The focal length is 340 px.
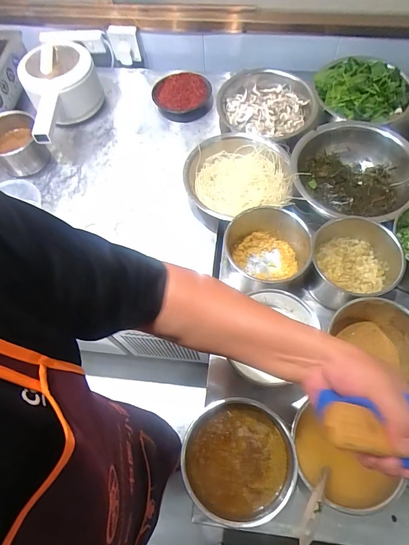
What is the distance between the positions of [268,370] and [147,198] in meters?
0.627

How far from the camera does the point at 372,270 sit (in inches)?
27.87

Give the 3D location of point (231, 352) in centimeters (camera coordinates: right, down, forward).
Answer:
(3.1, 9.1, 37.3)

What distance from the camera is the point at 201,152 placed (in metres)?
0.841

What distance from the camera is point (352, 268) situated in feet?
2.396

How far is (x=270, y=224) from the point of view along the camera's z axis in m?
0.743

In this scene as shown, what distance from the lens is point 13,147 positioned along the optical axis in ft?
3.047

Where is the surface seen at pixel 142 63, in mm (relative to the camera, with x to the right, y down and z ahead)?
(-198, -669, 1124)

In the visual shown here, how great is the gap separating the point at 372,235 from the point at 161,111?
659 millimetres

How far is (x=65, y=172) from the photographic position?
92.6 centimetres

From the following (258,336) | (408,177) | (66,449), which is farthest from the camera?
(408,177)

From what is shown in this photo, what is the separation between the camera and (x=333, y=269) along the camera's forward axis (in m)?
0.724

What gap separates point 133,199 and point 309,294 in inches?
19.31

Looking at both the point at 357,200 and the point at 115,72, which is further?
the point at 115,72

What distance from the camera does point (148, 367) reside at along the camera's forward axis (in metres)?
1.437

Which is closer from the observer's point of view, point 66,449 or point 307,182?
point 66,449

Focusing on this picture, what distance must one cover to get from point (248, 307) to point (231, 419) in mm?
278

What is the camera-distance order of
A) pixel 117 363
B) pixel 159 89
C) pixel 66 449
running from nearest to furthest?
pixel 66 449
pixel 159 89
pixel 117 363

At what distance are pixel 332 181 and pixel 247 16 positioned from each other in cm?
55.1

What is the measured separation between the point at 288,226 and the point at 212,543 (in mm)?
1133

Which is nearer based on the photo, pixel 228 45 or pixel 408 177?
pixel 408 177

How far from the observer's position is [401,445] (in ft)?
0.871

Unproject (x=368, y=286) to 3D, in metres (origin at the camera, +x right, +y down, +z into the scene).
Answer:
(0.345, 0.032, 0.700)
